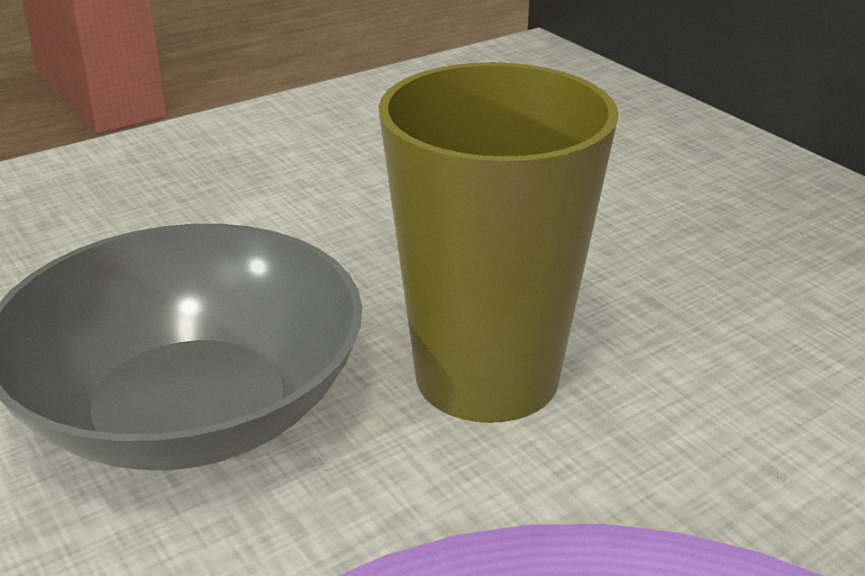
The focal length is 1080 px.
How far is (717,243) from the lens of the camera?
48.3 cm

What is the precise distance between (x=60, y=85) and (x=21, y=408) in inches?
75.03

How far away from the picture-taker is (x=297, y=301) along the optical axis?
406 millimetres

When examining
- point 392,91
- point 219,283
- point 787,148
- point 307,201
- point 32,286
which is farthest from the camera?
point 787,148

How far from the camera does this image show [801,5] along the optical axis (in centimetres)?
53.7

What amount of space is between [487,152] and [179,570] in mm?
175

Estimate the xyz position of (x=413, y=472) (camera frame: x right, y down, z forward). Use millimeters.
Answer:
(-6, 61, 358)

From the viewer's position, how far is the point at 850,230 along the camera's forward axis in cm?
49.2

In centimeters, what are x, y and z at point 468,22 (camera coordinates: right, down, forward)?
(8.4, -61.0, 248.7)

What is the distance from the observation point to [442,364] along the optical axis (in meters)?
0.369

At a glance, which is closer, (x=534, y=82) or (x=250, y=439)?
(x=250, y=439)

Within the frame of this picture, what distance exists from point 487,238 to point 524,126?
2.64 inches

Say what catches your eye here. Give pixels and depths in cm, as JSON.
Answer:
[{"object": "cup", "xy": [494, 226], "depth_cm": 32.6}]

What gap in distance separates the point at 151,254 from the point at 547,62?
12.94 inches

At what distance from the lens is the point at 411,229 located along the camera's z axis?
0.343 metres

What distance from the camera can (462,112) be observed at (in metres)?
0.377

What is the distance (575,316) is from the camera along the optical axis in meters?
0.435
